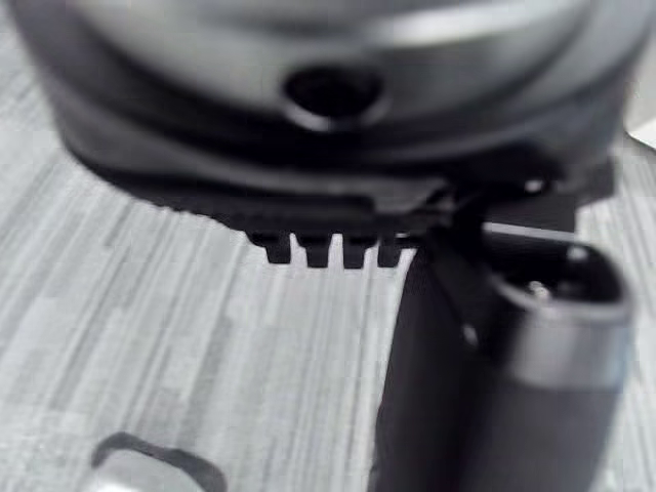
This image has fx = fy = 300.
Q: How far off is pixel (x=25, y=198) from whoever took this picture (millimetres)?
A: Approximately 589 mm.
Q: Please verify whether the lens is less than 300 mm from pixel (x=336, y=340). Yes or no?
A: No.
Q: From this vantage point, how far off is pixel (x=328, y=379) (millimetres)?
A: It's roughly 589 mm from the lens.
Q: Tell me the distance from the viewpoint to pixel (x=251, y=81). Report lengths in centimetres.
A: It's 5.1 cm away.
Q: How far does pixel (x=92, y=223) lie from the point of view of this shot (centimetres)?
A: The camera is 59.5 cm from pixel (x=92, y=223).
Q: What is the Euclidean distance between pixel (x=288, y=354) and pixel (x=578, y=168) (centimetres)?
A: Estimated: 58.4 cm.
